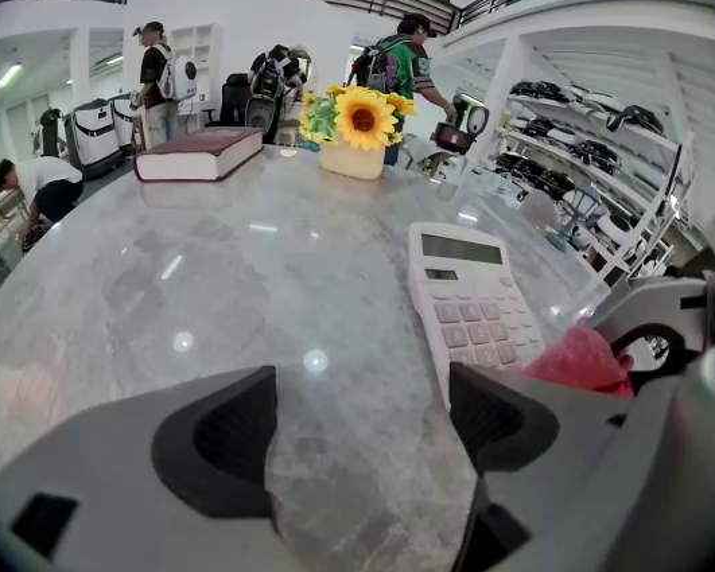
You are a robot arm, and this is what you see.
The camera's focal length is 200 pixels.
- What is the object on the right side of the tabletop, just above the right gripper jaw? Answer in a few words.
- A white calculator
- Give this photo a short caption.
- Items on a marble-patterned tabletop
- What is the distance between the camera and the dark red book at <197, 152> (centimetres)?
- 20.1 centimeters.
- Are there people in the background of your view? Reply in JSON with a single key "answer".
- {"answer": "yes"}
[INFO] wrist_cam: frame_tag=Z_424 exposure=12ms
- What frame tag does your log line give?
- The frame tag in the log line is Z_424.
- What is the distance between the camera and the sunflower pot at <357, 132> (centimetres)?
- 26.4 centimeters.
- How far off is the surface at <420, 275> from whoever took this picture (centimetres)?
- 14.8 centimeters.
